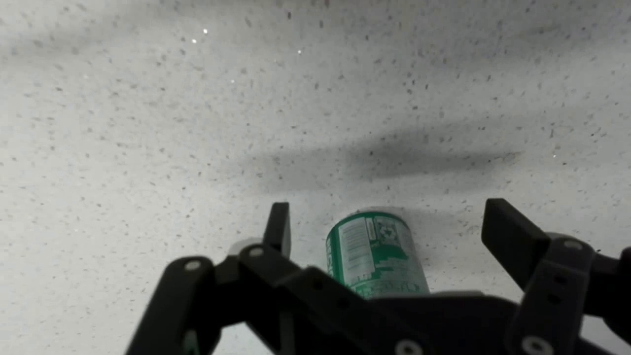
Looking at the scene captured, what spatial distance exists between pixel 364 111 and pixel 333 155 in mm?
31

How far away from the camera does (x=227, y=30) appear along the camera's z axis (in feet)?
0.514

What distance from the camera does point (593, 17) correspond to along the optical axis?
0.159m

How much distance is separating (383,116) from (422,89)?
2.3 cm

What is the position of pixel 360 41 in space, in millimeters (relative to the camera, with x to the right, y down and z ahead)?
(19, -59, 162)

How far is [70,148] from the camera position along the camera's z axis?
7.55 inches

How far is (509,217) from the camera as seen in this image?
0.135 m

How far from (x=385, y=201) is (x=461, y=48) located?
0.099 metres

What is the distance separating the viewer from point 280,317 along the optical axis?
96mm

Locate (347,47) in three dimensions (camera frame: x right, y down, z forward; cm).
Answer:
(1.3, -5.7, 16.3)

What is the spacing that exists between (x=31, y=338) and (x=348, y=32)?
365 mm

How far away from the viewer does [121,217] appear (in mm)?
225

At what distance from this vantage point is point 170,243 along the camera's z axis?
242 millimetres

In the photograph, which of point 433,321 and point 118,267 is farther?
point 118,267

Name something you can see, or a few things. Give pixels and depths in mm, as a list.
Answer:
- green can (375, 251): 199 mm

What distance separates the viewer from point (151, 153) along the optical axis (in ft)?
0.642

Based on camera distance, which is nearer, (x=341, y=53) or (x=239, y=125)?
(x=341, y=53)
